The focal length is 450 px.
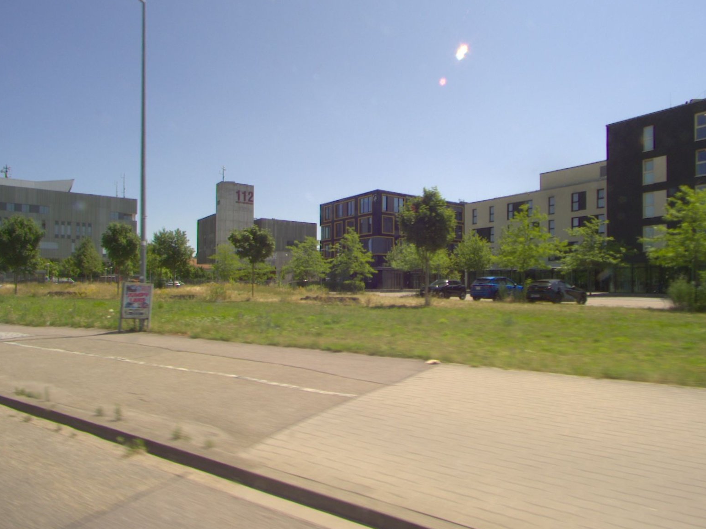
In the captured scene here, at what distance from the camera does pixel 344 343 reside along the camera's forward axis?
871 cm

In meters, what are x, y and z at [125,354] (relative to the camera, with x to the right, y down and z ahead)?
(-4.06, 1.55, 8.05)

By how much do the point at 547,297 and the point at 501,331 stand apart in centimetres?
1442

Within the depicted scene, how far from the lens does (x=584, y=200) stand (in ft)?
184

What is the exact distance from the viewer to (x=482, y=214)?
226 feet

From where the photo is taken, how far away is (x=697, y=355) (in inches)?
326

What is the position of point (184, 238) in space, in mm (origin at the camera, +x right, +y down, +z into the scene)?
(-18835, -2840, 50634)

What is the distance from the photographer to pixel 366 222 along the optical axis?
76.6 metres

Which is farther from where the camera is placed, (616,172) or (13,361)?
(616,172)

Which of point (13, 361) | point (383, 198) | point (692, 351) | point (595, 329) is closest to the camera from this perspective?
point (13, 361)

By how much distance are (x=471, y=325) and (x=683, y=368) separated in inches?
284

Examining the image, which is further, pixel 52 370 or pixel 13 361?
pixel 13 361

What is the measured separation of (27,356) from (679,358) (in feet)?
38.1

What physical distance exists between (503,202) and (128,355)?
64294 mm

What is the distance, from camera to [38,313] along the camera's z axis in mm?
15720

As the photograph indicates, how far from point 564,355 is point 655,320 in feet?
31.3

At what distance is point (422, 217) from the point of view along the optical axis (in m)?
22.5

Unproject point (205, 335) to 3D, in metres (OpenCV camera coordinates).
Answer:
(-3.37, 1.57, 10.33)

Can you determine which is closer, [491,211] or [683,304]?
[683,304]

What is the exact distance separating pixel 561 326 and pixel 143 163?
12.8 m

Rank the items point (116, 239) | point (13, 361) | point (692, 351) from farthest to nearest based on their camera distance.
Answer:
point (116, 239) > point (692, 351) > point (13, 361)

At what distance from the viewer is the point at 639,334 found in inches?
449

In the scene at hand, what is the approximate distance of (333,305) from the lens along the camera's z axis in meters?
23.8
